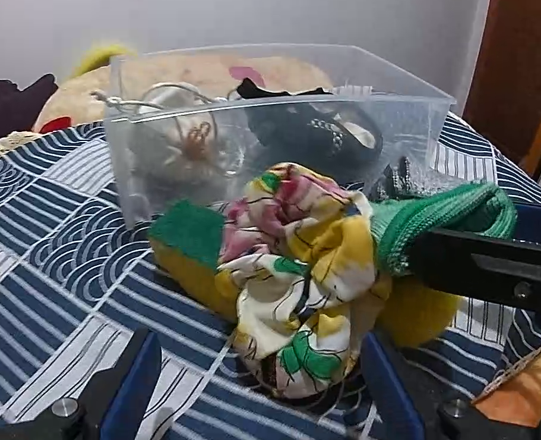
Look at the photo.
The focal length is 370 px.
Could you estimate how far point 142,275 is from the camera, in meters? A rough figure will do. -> 0.19 m
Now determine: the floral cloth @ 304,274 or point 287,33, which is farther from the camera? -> point 287,33
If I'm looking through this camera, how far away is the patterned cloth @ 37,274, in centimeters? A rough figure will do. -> 19 cm
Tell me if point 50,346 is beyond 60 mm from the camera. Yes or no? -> yes
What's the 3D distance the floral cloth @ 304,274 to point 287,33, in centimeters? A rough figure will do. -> 172 cm
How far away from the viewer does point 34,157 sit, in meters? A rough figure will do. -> 0.29 m
